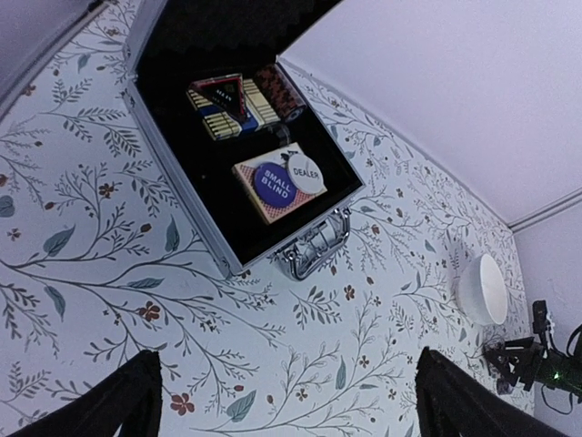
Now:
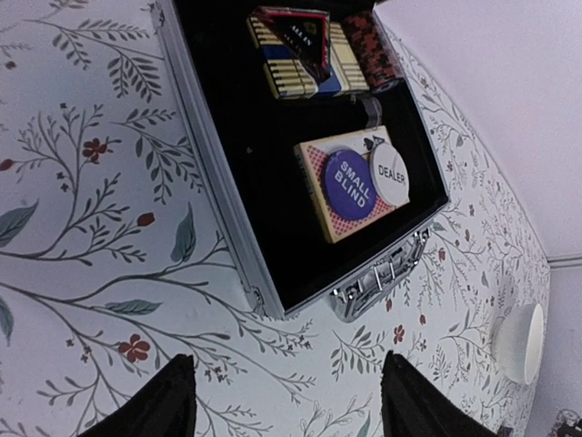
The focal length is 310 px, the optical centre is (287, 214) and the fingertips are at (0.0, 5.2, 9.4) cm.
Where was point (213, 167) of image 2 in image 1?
[184, 190]
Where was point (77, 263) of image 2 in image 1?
[106, 260]
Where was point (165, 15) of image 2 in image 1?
[134, 99]
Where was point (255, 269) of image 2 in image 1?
[218, 242]
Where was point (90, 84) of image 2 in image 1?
[95, 150]
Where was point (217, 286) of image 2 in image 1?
[198, 264]
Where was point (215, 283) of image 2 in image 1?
[197, 262]
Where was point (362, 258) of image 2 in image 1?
[293, 229]
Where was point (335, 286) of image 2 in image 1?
[275, 248]
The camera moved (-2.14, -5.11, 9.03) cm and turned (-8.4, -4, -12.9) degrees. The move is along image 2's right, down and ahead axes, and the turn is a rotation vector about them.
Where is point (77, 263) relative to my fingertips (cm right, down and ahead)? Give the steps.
In image 1: (106, 260)
Lens distortion: too large to triangulate
Depth: about 12.9 cm
Right of the camera: about -10.5 cm
Down from the camera: about 2.4 cm
From the fingertips = (right, down, depth) - fingertips = (-10.5, 2.4, 12.9) - (0.0, 5.2, 9.4) = (-10.5, -2.8, 3.5) cm
Between the fingers? no
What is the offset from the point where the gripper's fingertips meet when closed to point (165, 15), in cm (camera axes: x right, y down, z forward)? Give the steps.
In image 1: (134, 99)
Lens distortion: too large to triangulate
Depth: about 14.6 cm
Right of the camera: about -7.2 cm
Down from the camera: about -11.7 cm
From the fingertips = (right, down, depth) - fingertips = (-7.2, -11.7, 14.6) - (0.0, 5.2, 9.4) = (-7.2, -16.9, 5.2) cm
Between the fingers? no
